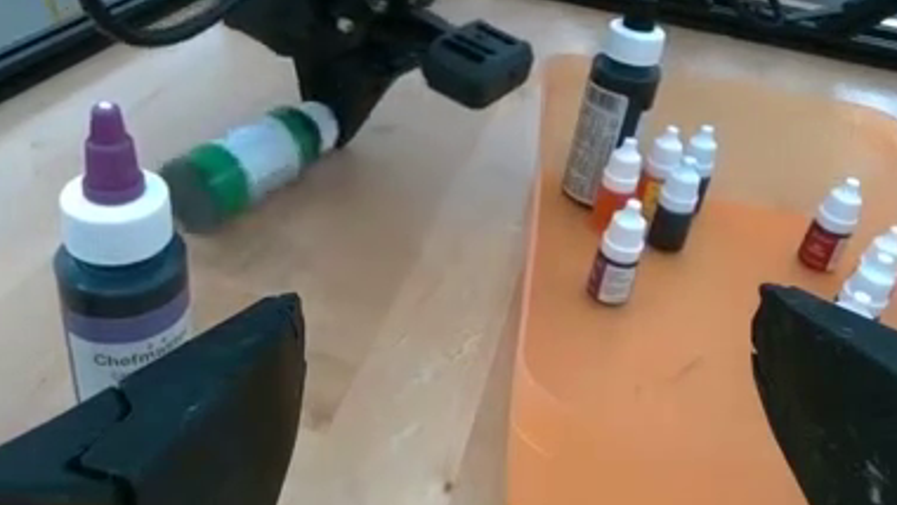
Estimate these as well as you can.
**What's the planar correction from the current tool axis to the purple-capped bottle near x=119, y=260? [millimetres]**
Left 99 millimetres, down 35 millimetres.

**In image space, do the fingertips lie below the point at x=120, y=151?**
Yes.

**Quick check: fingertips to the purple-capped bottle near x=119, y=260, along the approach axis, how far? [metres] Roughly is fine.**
0.09 metres.

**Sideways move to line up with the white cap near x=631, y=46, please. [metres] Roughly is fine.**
Right 0.07 metres.

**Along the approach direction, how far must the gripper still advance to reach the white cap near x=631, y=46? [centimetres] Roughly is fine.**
26 centimetres.

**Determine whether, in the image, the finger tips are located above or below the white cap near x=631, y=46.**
Below.

